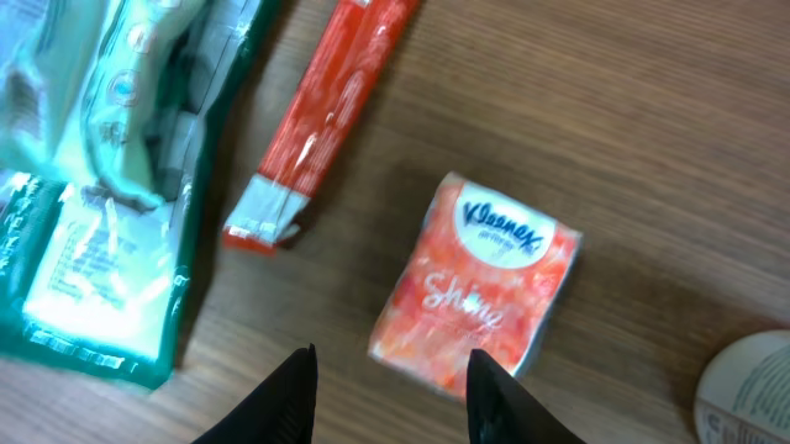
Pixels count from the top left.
Suppose the picture were reflected as in a mirror. Where would the gripper sit relative to the pale green packet @ x=96, y=257, right or left?

left

From the camera's spot, on which side of the pale green packet @ x=96, y=257 should I tell someone to look for the orange packet @ x=365, y=25, left or right?

right

